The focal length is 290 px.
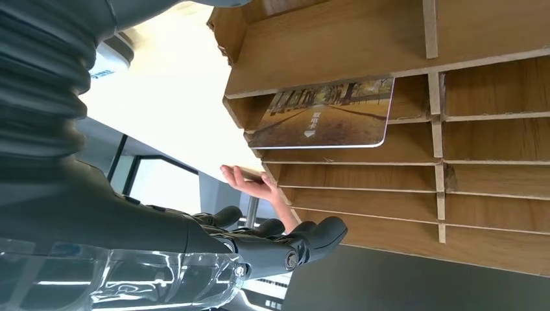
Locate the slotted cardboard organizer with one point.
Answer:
(389, 195)

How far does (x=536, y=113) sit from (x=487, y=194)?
5.3cm

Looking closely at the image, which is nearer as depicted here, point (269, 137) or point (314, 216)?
point (269, 137)

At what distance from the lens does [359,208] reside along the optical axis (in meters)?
0.184

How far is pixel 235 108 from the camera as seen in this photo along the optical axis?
0.498 feet

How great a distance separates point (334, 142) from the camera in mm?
100

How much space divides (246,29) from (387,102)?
9.1cm

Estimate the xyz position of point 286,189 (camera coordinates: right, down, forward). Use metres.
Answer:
(0.006, 0.024, 0.197)

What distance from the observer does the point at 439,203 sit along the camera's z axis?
0.153m

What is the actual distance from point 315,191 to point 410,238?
7.0 centimetres

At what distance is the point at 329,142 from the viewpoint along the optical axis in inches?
3.94

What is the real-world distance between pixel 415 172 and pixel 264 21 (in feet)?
0.378

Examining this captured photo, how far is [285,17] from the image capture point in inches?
5.69

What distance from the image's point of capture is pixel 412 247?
0.621 ft

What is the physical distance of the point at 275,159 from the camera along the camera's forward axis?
171 mm

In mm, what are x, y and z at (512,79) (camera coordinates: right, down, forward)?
(88, -28, 108)

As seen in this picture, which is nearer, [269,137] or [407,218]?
[269,137]
